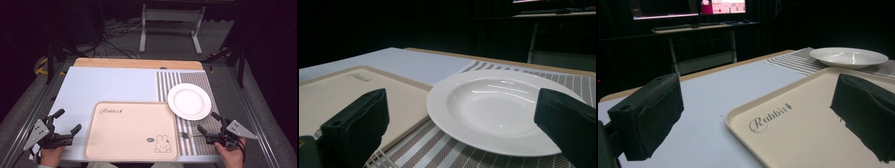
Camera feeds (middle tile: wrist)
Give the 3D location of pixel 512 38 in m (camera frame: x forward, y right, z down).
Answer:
(1.644, 0.705, -0.488)

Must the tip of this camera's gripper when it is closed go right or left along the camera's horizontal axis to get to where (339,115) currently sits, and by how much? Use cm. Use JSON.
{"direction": "left", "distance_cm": 5.4}

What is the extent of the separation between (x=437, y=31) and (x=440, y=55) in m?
1.155

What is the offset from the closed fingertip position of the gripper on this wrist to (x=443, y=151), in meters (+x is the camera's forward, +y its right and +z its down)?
(0.070, -0.013, 0.075)

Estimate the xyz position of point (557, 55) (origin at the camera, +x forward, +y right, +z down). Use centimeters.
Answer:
(139.8, 101.7, -26.8)

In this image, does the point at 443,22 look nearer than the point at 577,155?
No

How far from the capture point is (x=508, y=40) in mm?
1659

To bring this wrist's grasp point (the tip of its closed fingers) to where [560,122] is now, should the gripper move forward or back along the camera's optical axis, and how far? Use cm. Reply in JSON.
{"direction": "back", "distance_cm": 4.0}

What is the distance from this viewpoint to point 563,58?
1350mm

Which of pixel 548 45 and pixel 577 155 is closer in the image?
pixel 577 155

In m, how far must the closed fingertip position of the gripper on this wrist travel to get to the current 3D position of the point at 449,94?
0.142

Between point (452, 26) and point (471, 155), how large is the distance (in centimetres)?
158.9

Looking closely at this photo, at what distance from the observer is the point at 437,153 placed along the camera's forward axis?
0.591ft

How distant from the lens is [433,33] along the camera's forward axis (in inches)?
65.00

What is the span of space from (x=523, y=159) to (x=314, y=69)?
0.667 meters

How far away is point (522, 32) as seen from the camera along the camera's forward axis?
1583mm

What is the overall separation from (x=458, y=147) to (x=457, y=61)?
13.87 inches

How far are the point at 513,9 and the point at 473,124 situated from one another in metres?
1.731

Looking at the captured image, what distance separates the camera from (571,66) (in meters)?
1.321

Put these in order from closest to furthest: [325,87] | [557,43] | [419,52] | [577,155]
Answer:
[577,155]
[325,87]
[419,52]
[557,43]

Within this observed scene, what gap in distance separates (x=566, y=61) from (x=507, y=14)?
75.6cm

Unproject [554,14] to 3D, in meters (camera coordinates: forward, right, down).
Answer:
(1.063, 0.758, -0.490)

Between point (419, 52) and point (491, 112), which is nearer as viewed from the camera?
point (491, 112)

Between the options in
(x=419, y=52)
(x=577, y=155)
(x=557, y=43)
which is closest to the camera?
(x=577, y=155)

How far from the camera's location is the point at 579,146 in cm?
6.3

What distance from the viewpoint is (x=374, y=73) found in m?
0.437

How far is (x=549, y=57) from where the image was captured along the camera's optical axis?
1.449 m
